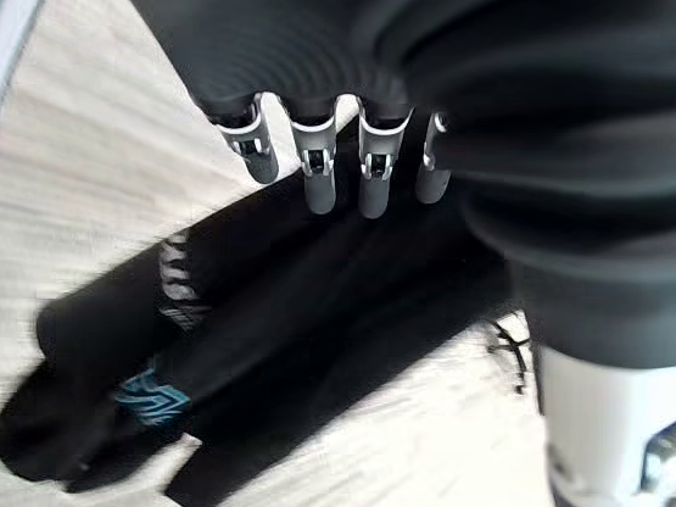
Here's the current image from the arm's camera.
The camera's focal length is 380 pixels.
Can you tell me which is farther away, the point at column 534, row 182 or the point at column 543, row 338? -> point at column 543, row 338
Say the depth of the point at column 482, row 173. Report lengths in cm. Digits only. -> 6.8
Find the distance between the point at column 334, row 449 and the camera. Report lengths in cm. Digits only. -> 93.6
How far is the point at column 534, row 182 located from the point at column 126, row 134? Report lengths in cm. Digits only. -> 100.9
